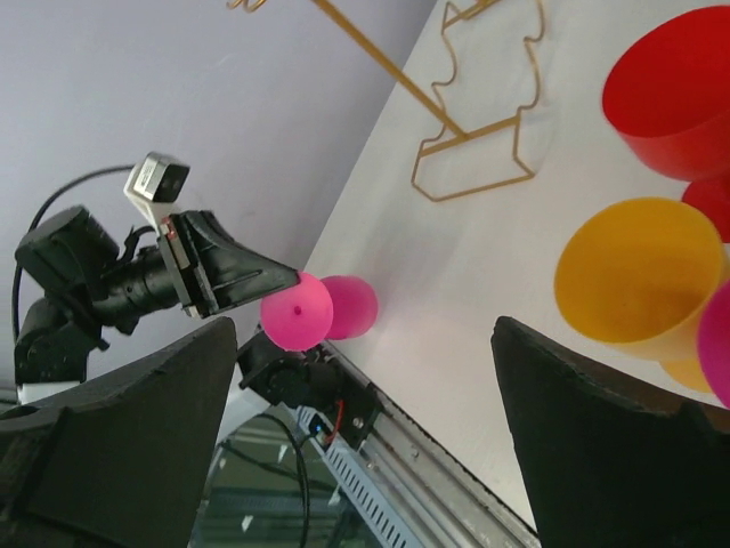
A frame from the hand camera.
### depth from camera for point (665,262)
0.281m

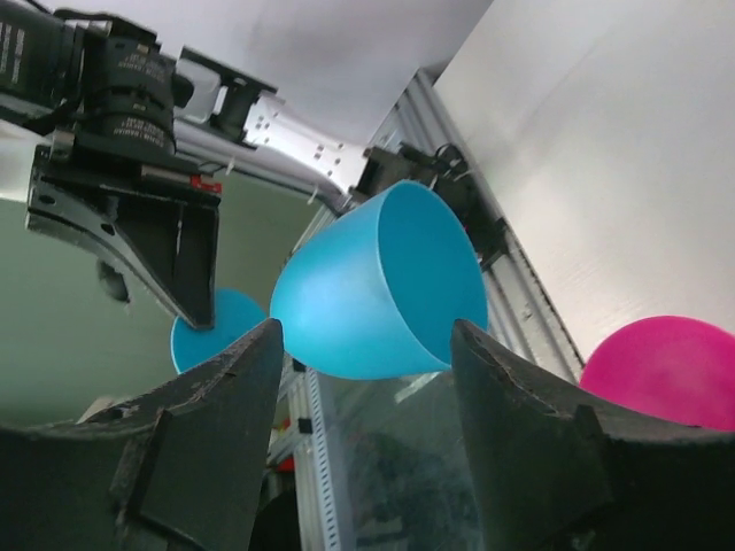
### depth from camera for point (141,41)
0.313m

